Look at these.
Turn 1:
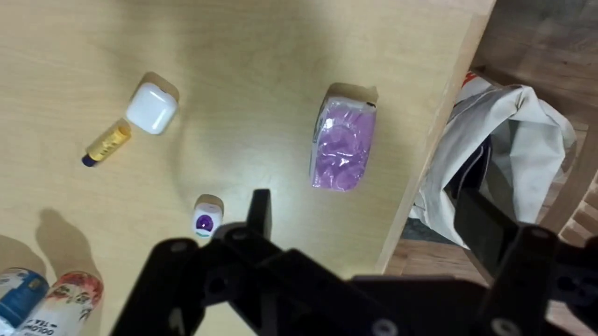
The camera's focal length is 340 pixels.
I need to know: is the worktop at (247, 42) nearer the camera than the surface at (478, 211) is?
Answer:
No.
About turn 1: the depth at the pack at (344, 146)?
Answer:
39.6 cm.
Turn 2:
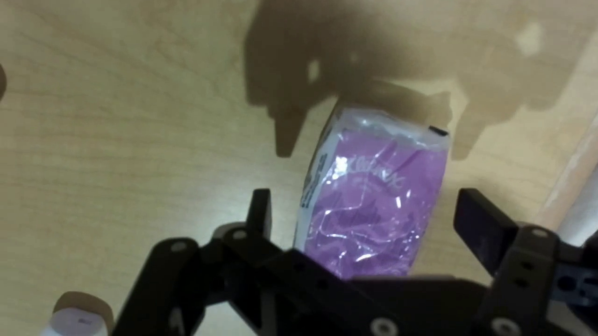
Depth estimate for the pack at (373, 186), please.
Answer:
16.7 cm.
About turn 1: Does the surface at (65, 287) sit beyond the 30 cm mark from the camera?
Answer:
Yes.
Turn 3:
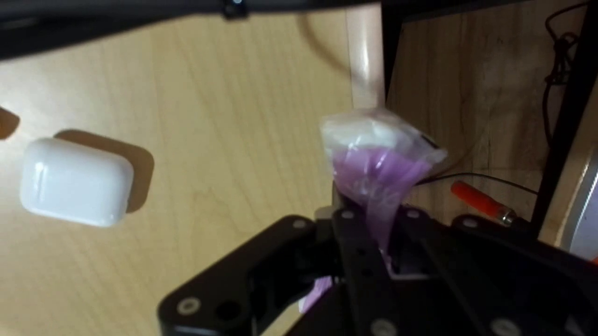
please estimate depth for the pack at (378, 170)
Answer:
14.4 cm.
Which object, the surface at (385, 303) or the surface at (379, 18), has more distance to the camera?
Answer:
The surface at (379, 18).
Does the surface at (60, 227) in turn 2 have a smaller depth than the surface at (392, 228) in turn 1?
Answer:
Yes.
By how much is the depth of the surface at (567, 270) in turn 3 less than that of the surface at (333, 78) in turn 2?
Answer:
7.6 cm.
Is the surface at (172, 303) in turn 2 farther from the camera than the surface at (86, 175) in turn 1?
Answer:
No.
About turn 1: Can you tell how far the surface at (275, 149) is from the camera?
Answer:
42.5 cm.
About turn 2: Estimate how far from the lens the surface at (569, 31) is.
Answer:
16.3 cm.
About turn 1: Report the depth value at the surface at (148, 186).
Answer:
45.0 cm.
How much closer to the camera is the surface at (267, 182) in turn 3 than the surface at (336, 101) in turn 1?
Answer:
15.7 cm.
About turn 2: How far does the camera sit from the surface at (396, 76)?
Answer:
17.2 cm.
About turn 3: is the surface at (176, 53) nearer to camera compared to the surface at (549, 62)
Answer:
Yes.
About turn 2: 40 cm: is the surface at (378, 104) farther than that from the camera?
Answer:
No.
